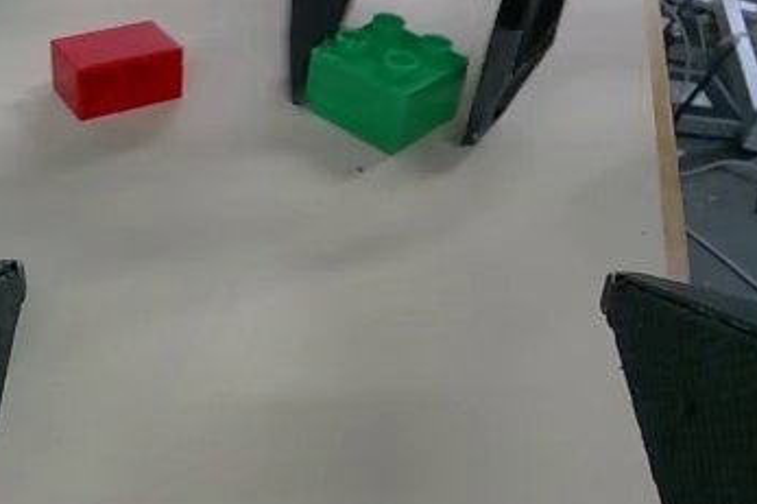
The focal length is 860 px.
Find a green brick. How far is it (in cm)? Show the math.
Location: (385, 81)
Edges: (323, 43), (452, 116)
Span in the image = √((452 - 323)² + (116 - 43)²) = 148 px
Physical span ≈ 4.2 cm
Distance from the camera = focal length · physical span / span in the image = 860 · 4.2 / 148 = 24.4 cm
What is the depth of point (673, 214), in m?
0.220
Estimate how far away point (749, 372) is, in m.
0.073
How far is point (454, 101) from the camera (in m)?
0.241
